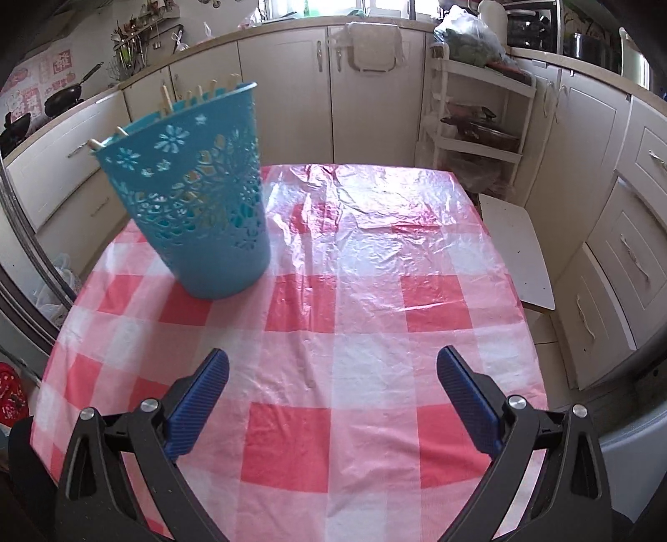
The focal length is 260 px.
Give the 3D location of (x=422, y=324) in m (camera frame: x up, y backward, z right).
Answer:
(-0.035, -0.187, 0.068)

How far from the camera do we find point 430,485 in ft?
0.353

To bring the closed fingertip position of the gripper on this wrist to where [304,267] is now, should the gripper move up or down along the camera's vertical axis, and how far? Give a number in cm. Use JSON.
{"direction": "up", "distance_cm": 4.8}

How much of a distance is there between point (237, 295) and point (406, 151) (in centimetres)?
105.9

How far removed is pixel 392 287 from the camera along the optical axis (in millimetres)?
212

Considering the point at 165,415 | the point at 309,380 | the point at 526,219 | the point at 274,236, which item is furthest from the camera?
the point at 526,219

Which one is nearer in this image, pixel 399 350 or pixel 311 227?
pixel 399 350

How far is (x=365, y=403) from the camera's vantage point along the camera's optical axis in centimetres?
15.1

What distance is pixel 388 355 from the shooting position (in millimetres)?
173

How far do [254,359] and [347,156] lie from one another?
1.083 m

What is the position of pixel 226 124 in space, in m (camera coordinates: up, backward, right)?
(0.088, -0.118, -0.061)

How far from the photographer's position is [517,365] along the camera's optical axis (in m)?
0.152

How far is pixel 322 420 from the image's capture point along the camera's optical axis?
14.4 cm

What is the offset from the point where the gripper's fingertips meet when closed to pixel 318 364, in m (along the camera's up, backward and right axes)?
(-0.023, -0.042, -0.012)

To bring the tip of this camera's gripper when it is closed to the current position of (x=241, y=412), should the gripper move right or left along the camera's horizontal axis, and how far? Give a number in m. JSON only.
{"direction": "left", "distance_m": 0.062}

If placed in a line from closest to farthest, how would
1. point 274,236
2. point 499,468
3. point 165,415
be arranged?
point 499,468, point 165,415, point 274,236

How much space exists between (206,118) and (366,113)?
1.001 meters

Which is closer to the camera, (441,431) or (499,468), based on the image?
(499,468)

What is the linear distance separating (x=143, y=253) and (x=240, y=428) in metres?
0.251

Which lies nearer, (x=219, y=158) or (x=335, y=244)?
(x=219, y=158)

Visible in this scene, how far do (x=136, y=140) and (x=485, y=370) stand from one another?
263mm

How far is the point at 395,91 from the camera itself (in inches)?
31.32

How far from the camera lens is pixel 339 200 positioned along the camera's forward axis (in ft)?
0.985

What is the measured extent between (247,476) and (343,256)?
19.8 centimetres

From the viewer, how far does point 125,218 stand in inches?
41.39

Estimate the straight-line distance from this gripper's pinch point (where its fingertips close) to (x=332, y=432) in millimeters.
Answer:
59

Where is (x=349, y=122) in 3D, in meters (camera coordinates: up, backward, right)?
(0.653, -0.929, 0.068)
